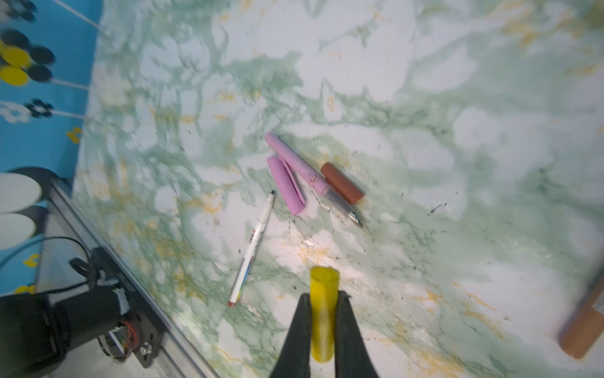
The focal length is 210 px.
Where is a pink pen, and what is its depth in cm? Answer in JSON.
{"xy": [299, 166], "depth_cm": 19.1}
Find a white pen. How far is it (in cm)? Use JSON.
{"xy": [254, 240], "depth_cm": 21.4}
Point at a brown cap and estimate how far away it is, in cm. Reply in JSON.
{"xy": [338, 181], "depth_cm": 17.6}
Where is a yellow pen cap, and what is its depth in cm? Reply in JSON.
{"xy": [324, 276], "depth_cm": 8.1}
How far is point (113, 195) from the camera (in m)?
0.342
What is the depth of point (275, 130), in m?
0.212
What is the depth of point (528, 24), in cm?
13.3
